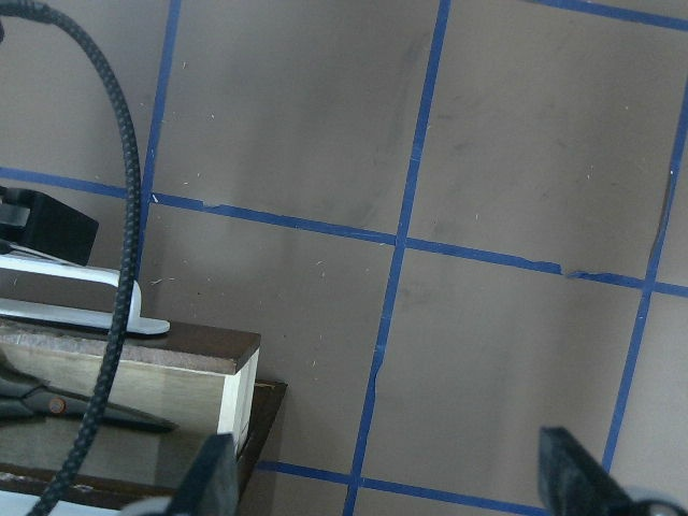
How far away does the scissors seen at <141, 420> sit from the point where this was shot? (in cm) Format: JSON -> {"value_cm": 35.3}
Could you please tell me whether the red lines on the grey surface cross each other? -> The lines do cross each other, but they are blue rather than red.
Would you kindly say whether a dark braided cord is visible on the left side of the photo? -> Yes, it is.
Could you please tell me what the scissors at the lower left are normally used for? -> Cutting things
